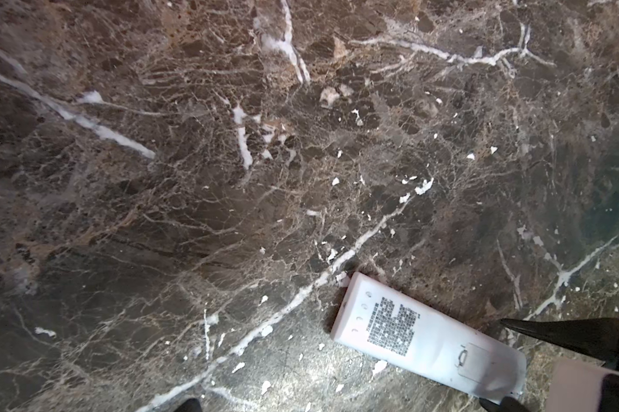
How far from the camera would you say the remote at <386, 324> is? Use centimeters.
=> 21.7 cm
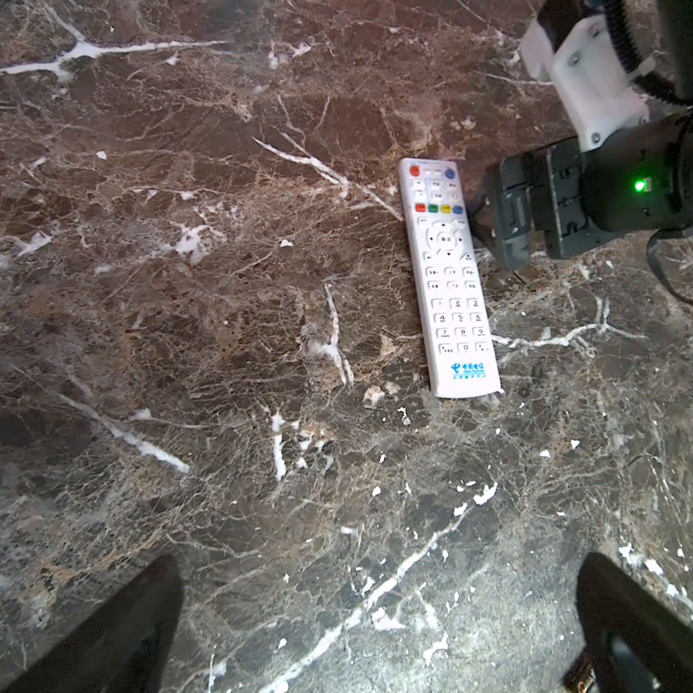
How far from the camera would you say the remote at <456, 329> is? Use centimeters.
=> 29.9 cm
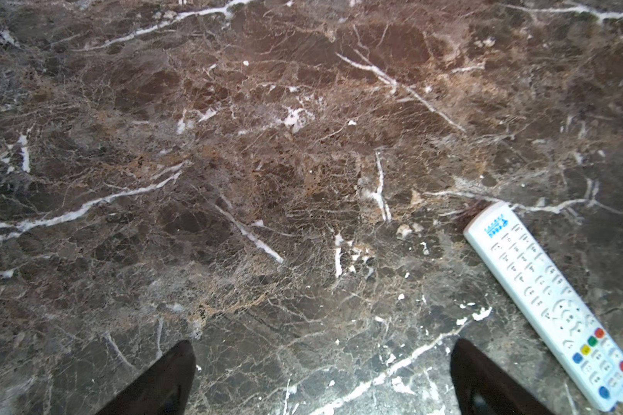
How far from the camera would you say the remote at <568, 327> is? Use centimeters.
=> 23.4 cm
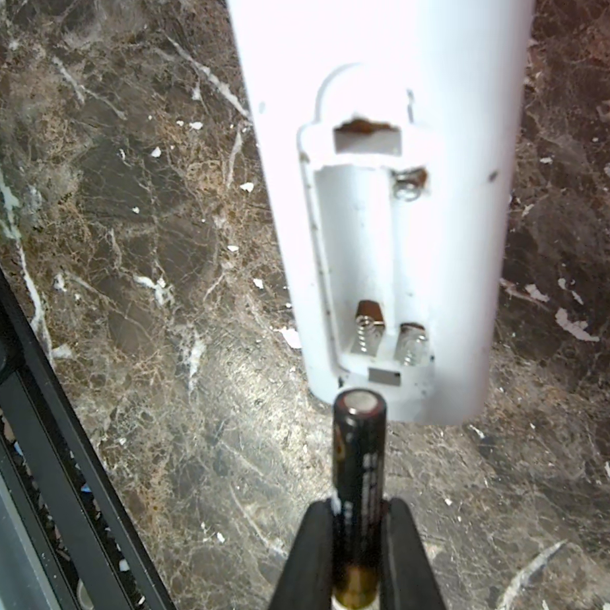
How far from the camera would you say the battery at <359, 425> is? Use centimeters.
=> 7.8 cm
